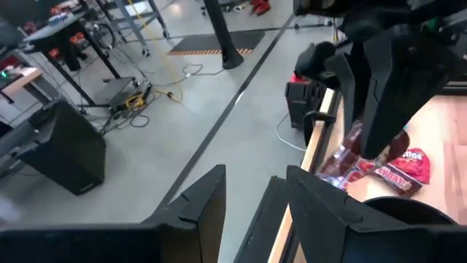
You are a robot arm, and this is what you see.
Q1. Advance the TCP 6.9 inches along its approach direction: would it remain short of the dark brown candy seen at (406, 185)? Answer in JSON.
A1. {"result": true}

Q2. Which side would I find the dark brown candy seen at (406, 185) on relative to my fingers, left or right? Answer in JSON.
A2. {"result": "right"}

